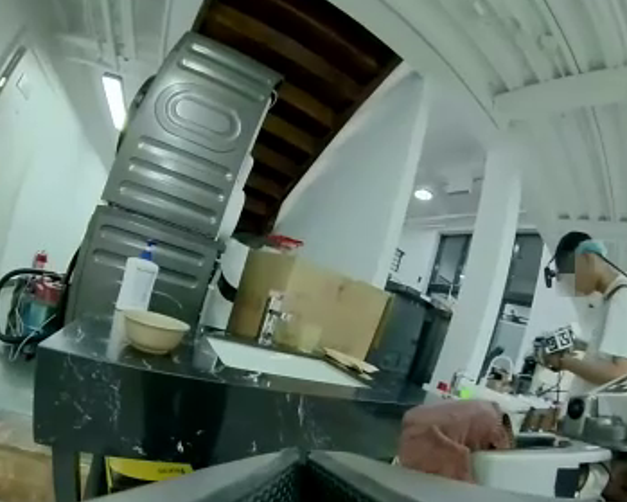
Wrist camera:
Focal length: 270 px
Query: Under 18 centimetres from the camera, the spot at pixel (72, 405)? Write 1 for yes and 0 for no.
Result: 0
Query: Checking: how far is the bowl from my camera right now (cm)? Number only. If something is missing from the image, reply "can't see it".
Result: 36.6
